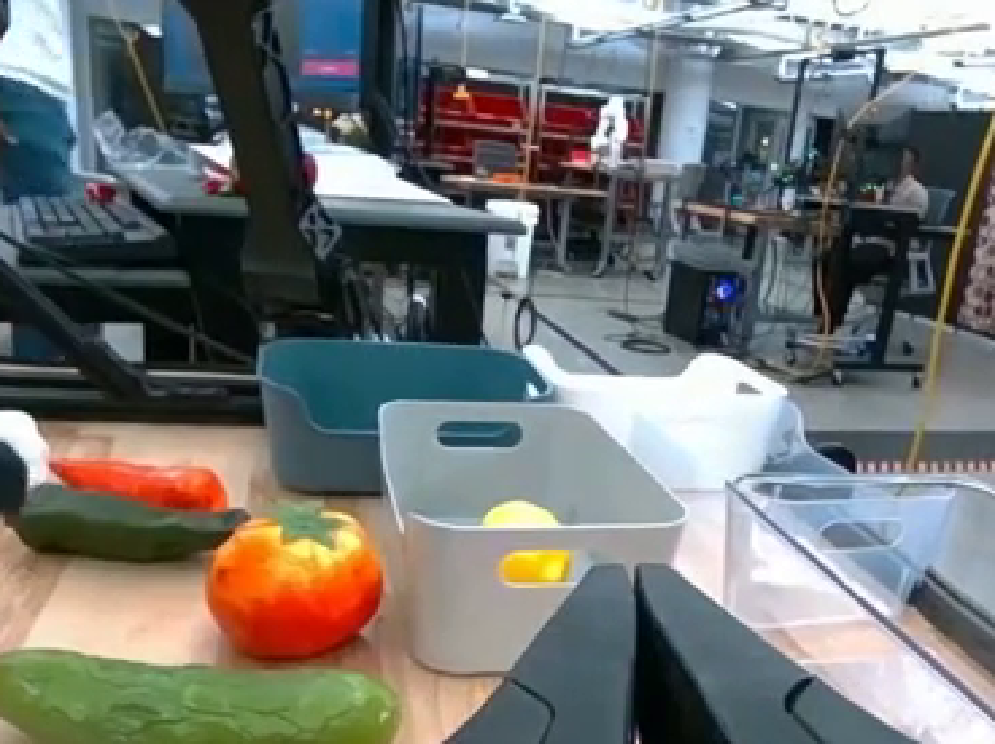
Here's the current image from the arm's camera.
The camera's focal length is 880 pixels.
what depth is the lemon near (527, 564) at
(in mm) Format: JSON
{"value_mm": 406}
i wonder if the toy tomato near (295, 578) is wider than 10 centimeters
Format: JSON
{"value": false}
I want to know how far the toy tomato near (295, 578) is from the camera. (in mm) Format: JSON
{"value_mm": 393}
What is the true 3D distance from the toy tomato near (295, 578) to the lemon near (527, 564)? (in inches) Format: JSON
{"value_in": 4}
